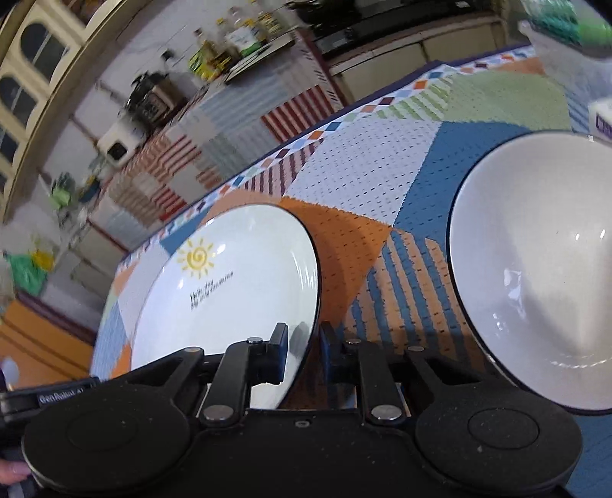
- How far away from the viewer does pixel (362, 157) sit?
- 9.3 inches
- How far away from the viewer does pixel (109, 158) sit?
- 44.6 inches
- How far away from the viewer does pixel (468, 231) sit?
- 3.7 inches
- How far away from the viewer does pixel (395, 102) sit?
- 10.1 inches
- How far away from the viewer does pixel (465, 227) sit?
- 3.7 inches
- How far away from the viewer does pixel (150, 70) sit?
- 40.4 inches
